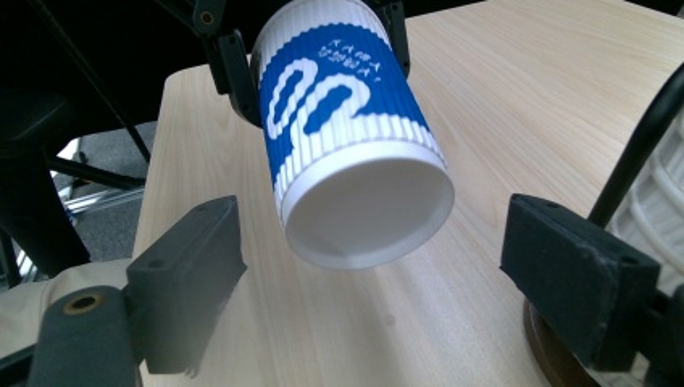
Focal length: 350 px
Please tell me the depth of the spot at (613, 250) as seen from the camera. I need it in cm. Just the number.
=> 6.8
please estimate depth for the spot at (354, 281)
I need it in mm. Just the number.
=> 207
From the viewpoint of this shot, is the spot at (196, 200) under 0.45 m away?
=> yes
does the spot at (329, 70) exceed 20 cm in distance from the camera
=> no
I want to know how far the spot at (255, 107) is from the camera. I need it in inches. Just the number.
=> 5.8
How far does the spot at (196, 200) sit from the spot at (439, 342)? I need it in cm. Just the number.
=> 20.2
